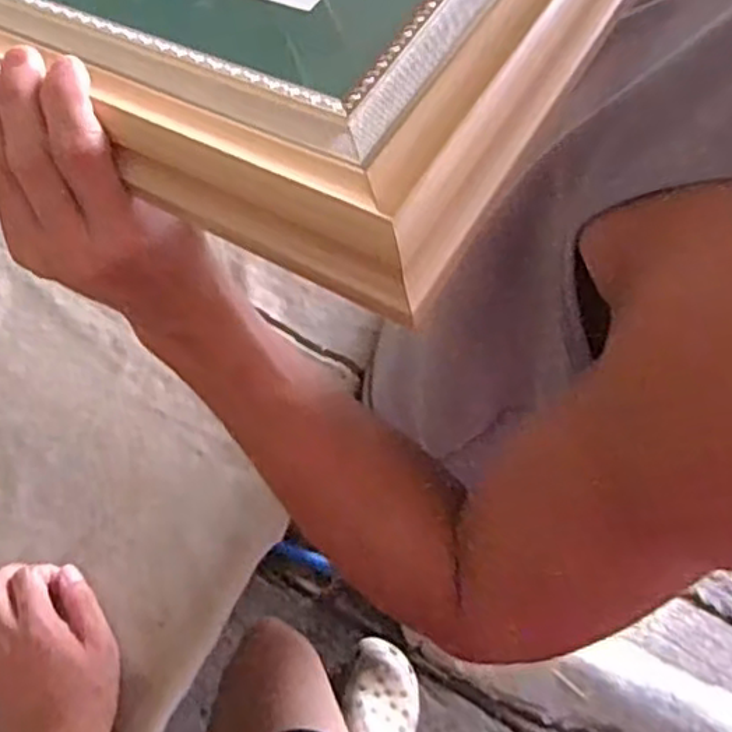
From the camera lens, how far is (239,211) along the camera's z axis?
0.273 metres

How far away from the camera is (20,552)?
0.649m

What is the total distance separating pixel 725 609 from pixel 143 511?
1161 millimetres

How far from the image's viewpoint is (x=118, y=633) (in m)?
0.637

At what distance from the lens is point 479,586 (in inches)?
15.46

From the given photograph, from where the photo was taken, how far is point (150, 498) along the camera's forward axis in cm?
66.3

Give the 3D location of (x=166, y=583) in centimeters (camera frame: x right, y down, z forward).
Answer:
(-15.3, 15.6, 64.9)

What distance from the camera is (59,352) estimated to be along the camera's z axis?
2.221 feet

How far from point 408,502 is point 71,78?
0.236m

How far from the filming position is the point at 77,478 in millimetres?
665

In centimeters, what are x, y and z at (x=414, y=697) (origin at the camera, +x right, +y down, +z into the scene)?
(5.3, 47.2, 138.9)

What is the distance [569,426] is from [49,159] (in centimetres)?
21.3

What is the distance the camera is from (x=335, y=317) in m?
0.714

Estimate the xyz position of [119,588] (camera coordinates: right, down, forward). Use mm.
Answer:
(-189, 162, 646)

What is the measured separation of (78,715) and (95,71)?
445mm

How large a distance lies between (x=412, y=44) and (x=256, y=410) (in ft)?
0.578

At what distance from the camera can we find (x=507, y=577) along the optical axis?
1.252 feet
